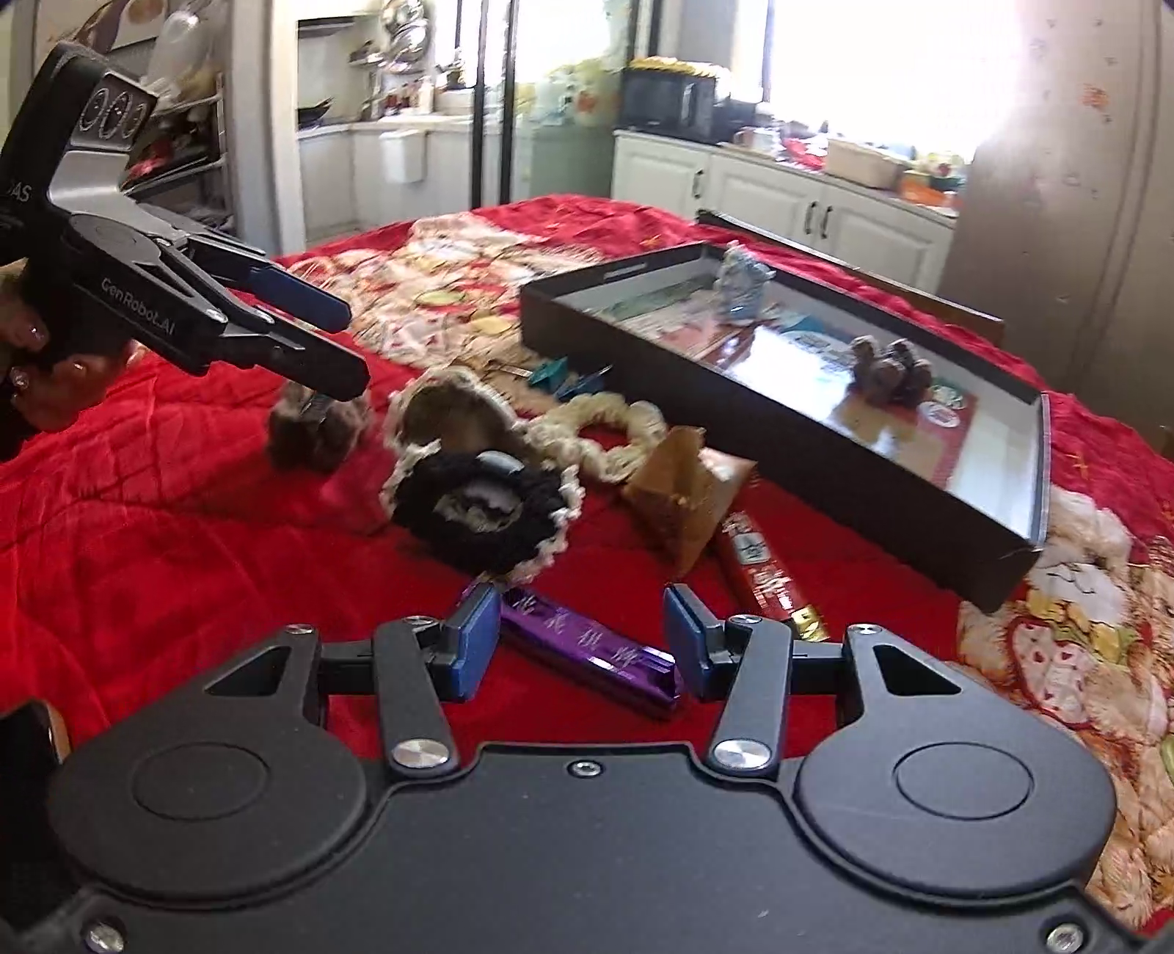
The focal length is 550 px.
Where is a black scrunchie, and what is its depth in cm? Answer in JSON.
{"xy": [495, 551], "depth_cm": 18.5}
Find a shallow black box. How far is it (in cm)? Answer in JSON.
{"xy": [976, 544], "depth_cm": 18.4}
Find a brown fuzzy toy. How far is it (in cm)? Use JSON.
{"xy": [315, 428], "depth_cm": 22.7}
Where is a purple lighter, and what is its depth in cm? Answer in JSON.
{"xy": [637, 674], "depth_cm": 16.0}
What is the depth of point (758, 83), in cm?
178.4
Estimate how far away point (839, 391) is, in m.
0.32
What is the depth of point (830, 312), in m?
0.40
